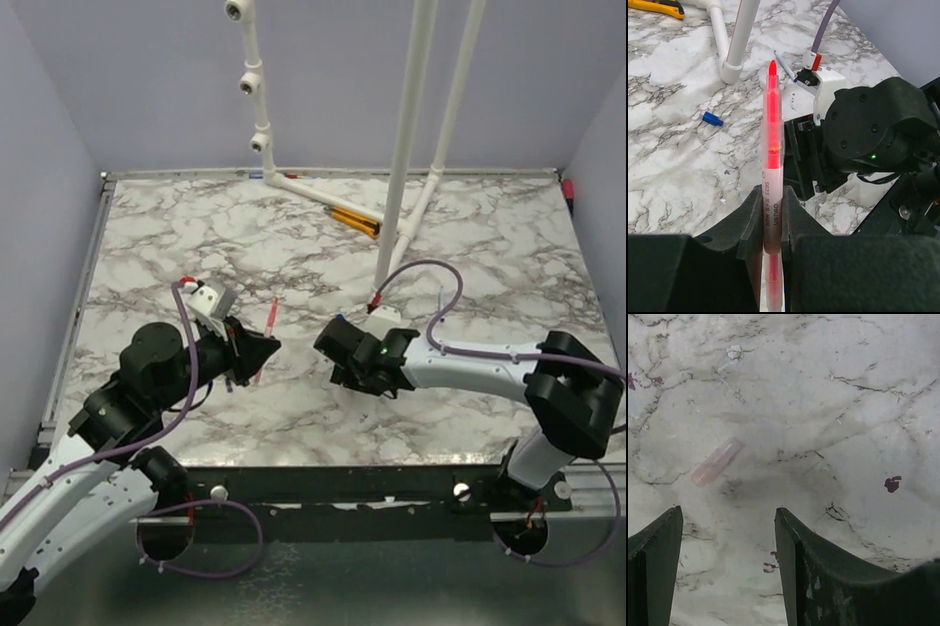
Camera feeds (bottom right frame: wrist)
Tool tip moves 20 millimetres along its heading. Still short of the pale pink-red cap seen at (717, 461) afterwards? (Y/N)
Y
